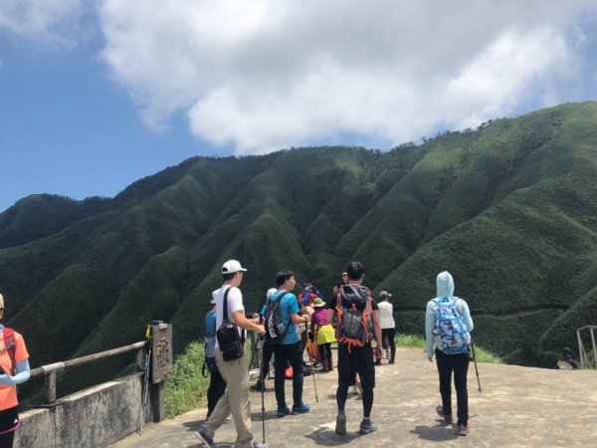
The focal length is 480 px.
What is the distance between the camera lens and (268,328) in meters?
6.81

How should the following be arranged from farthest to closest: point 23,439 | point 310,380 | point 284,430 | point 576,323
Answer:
point 576,323, point 310,380, point 284,430, point 23,439

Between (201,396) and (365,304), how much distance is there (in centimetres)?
503

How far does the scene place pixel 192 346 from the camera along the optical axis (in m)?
13.7

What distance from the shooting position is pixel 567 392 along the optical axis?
8148mm

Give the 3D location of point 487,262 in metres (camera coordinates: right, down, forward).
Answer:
(22.22, 4.51, 56.94)

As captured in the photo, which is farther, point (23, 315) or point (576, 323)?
point (23, 315)

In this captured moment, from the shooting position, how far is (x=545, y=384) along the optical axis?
8836 millimetres

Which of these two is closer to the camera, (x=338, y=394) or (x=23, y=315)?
(x=338, y=394)

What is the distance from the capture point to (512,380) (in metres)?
9.32

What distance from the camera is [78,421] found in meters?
6.19

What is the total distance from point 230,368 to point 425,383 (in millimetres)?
5429

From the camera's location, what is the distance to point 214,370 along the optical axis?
21.7 feet

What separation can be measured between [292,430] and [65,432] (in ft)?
9.35

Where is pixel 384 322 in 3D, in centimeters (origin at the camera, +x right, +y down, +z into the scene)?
(208, 237, 1169)

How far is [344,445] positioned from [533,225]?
6078 cm

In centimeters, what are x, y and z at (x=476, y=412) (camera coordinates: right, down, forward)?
(258, 274, 701)

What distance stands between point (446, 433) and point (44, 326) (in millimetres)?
82808

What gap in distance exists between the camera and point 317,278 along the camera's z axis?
249 feet

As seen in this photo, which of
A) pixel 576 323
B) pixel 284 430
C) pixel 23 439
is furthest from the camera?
pixel 576 323

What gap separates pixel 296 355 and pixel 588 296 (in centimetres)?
4472

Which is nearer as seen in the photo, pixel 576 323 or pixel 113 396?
pixel 113 396

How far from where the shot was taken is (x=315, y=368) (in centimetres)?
1130
